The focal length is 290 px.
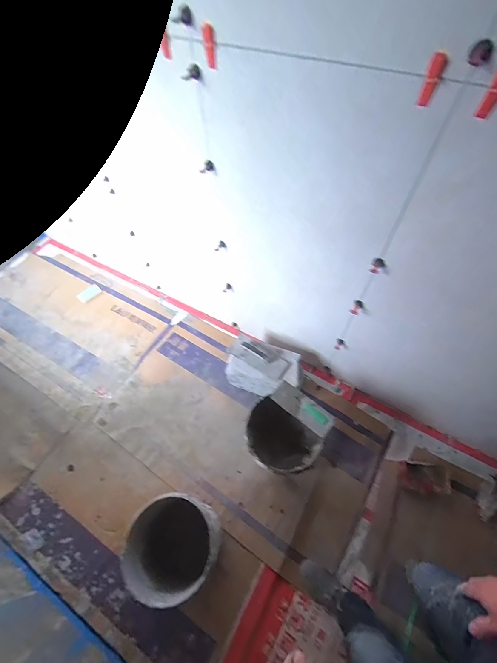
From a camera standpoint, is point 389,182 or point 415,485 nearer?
point 389,182

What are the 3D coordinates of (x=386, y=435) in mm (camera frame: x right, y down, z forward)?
(664, 498, 1390)

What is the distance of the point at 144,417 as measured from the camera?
148.3cm

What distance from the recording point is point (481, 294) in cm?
84.0

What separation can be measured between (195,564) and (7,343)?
172.4cm

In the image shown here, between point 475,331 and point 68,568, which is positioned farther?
point 68,568

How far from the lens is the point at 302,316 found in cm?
128.3

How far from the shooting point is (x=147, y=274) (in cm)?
178.3

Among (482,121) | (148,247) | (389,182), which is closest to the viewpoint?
(482,121)

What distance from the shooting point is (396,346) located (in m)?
1.15

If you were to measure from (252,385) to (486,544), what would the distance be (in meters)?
1.14

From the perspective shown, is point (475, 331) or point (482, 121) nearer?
point (482, 121)

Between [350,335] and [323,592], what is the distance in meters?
1.00

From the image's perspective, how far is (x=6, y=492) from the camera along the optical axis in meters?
1.29

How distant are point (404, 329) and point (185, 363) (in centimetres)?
110.1

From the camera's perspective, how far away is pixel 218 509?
1237mm

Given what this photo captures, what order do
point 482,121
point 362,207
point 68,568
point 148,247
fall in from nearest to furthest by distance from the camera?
1. point 482,121
2. point 362,207
3. point 68,568
4. point 148,247

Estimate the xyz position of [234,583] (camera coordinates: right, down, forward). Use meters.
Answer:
(-0.056, 0.994, 1.141)

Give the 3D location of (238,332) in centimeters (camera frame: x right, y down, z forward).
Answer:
(-5.6, 0.9, 168.1)

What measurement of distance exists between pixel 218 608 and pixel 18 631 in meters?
0.65

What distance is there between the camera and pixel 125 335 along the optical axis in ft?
5.68

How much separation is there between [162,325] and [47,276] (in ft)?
3.37

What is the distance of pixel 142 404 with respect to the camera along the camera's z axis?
4.972 feet
